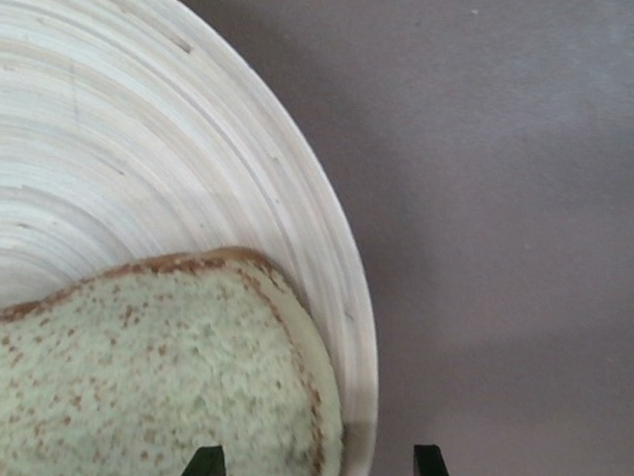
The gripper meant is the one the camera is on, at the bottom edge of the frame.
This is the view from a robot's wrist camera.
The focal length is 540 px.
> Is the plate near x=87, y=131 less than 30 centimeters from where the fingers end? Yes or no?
yes
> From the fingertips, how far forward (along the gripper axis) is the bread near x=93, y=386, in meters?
0.030
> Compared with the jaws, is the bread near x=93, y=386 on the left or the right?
left
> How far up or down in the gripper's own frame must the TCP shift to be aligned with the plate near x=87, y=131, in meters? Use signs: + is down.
-0.107
